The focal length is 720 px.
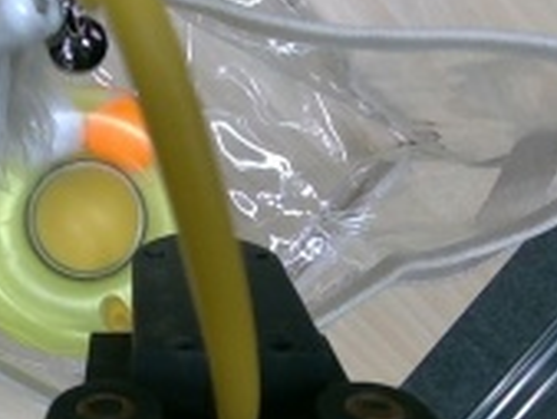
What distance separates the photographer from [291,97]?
1.321ft

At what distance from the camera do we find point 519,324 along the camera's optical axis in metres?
1.277

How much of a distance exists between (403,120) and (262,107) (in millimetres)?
82

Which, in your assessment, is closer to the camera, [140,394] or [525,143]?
[140,394]

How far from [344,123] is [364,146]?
0.018 meters

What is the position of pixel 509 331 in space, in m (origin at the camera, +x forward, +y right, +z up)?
(1.272, 0.372, -0.204)

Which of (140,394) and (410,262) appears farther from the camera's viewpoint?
(410,262)

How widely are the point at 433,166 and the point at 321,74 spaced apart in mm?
86

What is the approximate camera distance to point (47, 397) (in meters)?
0.369

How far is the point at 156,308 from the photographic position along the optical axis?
91 millimetres

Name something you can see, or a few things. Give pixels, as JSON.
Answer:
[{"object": "round yellow-green toy", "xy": [77, 242]}, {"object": "cat toy wand", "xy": [176, 133]}]

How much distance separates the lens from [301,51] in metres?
0.401

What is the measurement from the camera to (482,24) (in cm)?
44.1

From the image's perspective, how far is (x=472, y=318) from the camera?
1.247m

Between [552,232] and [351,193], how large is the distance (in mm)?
947

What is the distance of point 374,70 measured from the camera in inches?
16.14

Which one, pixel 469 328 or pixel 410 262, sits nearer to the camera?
pixel 410 262

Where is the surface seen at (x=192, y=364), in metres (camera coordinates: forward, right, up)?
(0.080, -0.010, -0.018)
